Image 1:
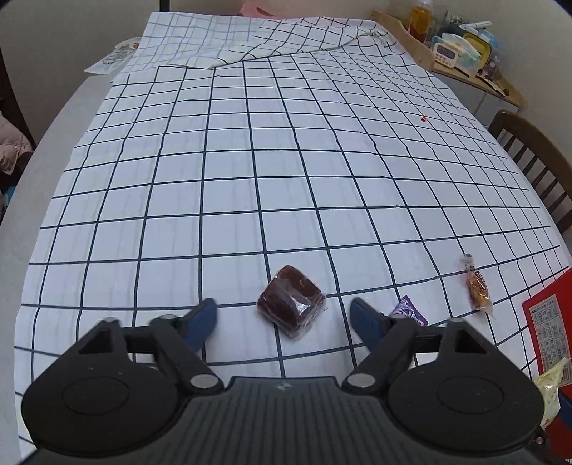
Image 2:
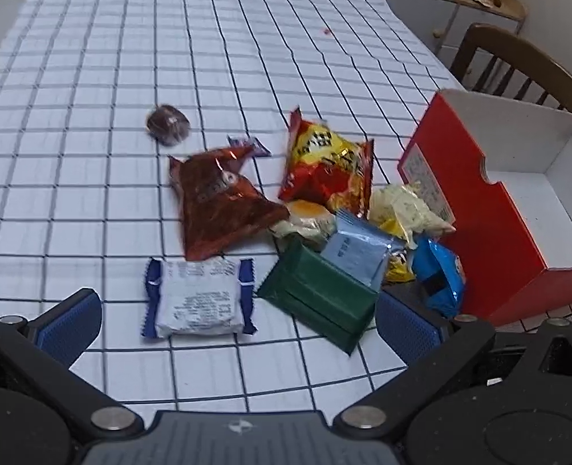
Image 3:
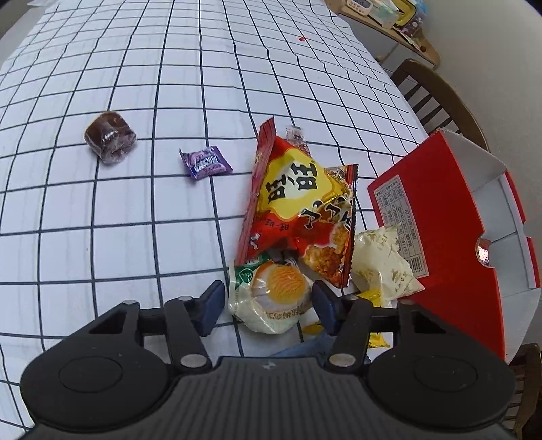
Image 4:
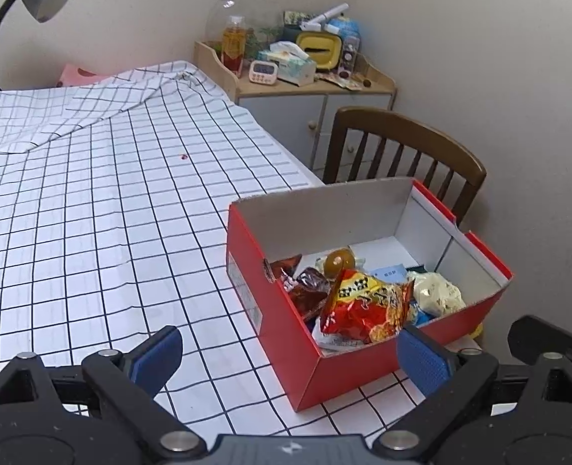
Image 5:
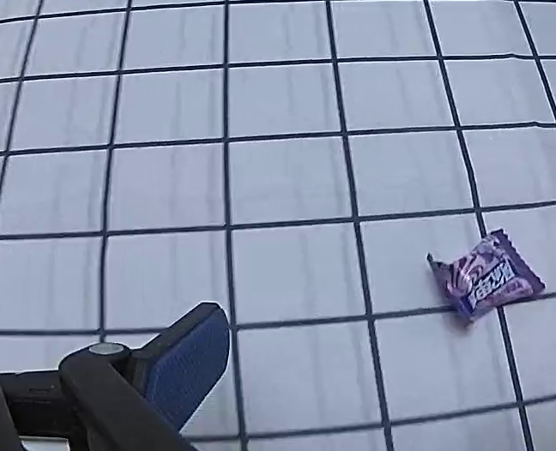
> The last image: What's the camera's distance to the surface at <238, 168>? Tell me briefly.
The camera is 25.2 cm from the surface at <238, 168>.
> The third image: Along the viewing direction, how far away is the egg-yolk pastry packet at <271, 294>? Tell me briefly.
I'd estimate 13.5 cm.
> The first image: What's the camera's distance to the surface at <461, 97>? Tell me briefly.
It's about 60.1 cm away.
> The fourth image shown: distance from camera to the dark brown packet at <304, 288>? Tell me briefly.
About 41.4 cm from the camera.
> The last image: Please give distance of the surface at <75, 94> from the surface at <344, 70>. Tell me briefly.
Close to 12.0 cm.
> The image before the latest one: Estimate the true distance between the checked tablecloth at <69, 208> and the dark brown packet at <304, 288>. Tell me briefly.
It's about 39.8 cm.
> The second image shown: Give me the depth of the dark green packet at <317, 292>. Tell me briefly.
Close to 32.3 cm.
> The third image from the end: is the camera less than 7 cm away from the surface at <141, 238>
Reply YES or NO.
NO
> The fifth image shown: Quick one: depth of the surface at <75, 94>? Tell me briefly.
27.0 cm, roughly.
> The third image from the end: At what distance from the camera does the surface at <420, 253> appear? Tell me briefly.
The surface at <420, 253> sits about 19.9 cm away.
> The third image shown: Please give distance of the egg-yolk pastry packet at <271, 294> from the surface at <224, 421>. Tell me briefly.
My estimate is 9.5 cm.
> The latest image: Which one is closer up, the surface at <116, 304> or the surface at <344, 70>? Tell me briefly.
I'd say the surface at <116, 304>.
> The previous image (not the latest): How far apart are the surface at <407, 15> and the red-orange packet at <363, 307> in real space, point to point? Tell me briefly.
Roughly 112.1 cm in a straight line.
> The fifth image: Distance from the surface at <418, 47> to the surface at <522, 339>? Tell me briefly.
~13.9 cm
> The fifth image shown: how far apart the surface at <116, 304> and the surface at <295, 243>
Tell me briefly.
Best guess: 7.0 cm.
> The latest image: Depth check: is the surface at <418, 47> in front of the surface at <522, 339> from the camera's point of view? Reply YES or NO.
NO
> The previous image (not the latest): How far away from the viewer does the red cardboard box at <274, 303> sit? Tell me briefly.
Approximately 34.4 cm.
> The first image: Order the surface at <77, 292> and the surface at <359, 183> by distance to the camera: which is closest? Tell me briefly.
Going with the surface at <77, 292>.
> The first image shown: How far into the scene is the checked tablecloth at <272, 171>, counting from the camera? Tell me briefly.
Looks like 24.4 cm.
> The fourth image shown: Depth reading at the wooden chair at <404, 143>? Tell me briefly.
That's 100.6 cm.
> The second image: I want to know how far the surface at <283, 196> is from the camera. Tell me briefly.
Its depth is about 35.7 cm.
